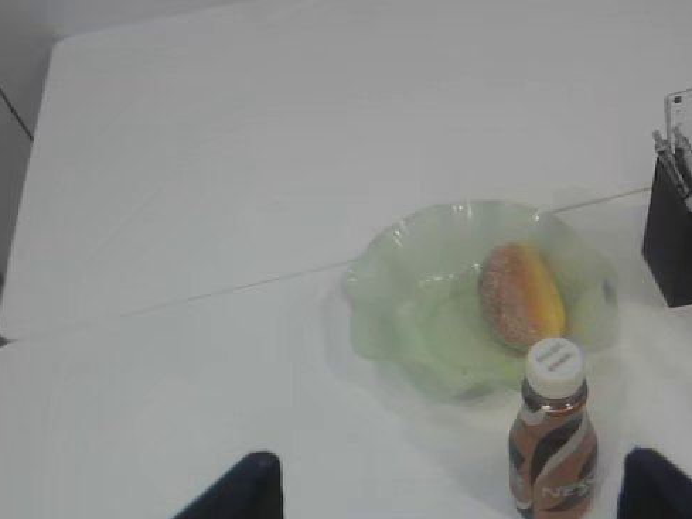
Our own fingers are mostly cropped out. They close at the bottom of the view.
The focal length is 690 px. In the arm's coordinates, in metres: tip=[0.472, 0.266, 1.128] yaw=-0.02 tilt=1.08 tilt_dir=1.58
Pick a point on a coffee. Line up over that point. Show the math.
Coffee: pixel (554, 456)
Spot straight below the gripper: below the picture
Error right in the picture: about 0.049 m
Error up in the picture: about 0.153 m
Picture right, in the arm's axes = (cos(yaw), sin(yaw)) = (cos(-0.02), sin(-0.02)) = (1.000, -0.020)
Picture up, in the arm's axes = (-sin(yaw), cos(yaw)) = (0.020, 1.000)
Move = error right * picture right + error up * picture up = 0.049 * (1.000, -0.020) + 0.153 * (0.020, 1.000) = (0.052, 0.152) m
New position = tip + move = (0.472, 0.266) + (0.052, 0.152) = (0.524, 0.418) m
Length of the move = sqrt(0.052^2 + 0.152^2) = 0.161 m
Lined up already (within 0.02 m)? 0.161 >= 0.02, so no
